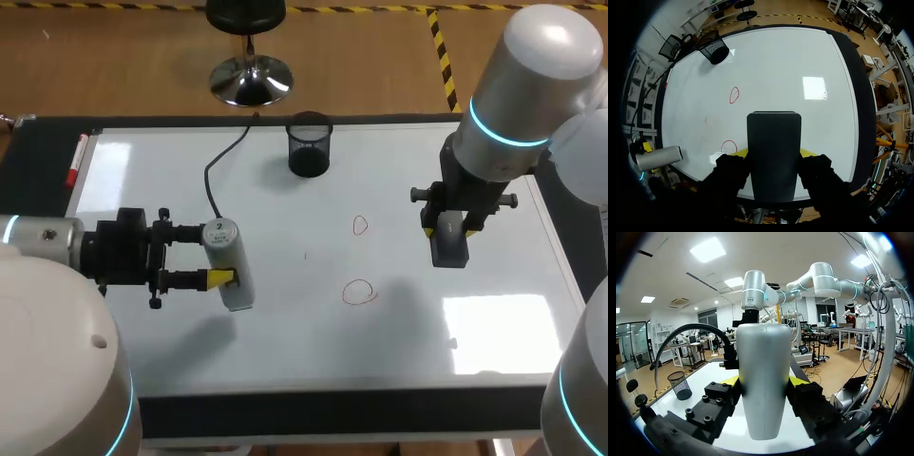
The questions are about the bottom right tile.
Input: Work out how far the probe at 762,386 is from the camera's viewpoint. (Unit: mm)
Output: 83mm
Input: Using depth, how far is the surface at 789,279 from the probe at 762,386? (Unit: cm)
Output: 387.8cm
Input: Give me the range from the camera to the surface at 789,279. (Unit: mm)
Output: 3056mm
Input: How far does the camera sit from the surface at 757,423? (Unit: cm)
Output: 8.8cm
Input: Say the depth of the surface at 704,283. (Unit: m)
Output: 2.317m
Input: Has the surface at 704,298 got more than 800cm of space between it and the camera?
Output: No
